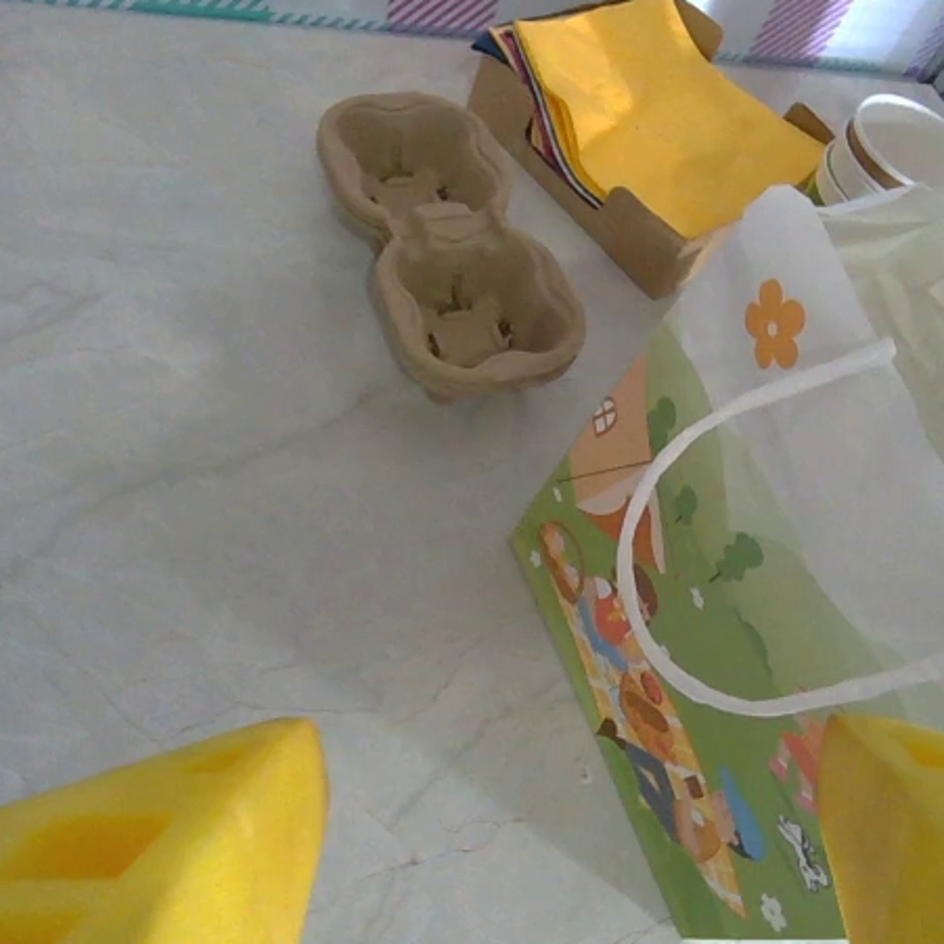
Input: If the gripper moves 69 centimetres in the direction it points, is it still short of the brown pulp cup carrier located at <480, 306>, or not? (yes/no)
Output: no
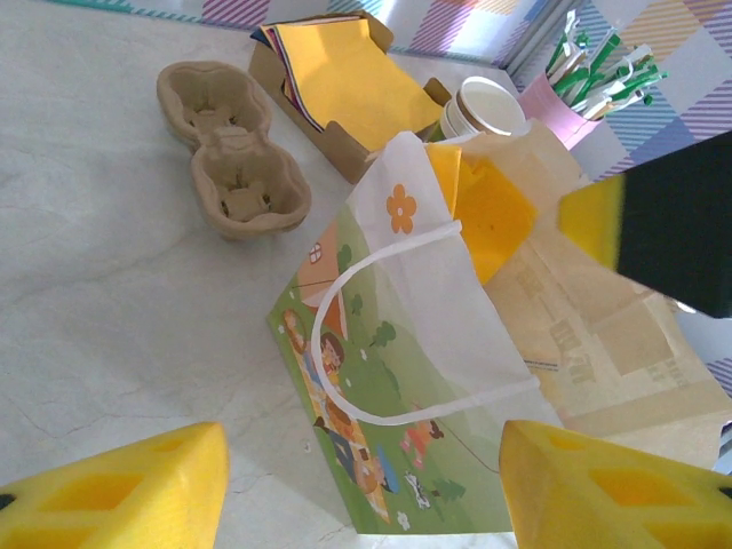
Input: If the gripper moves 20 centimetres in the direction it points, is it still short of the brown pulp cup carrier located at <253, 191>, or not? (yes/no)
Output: yes
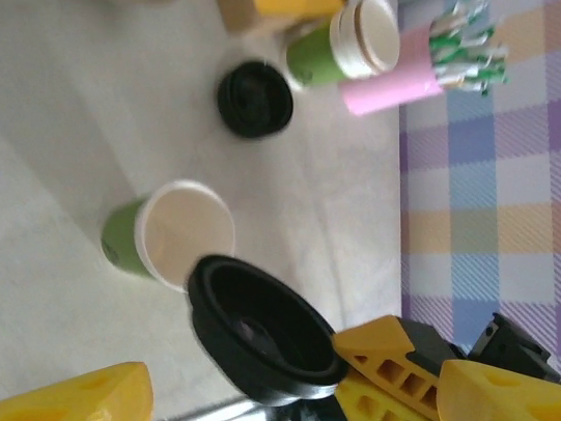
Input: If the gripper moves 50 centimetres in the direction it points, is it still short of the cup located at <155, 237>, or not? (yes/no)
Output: no
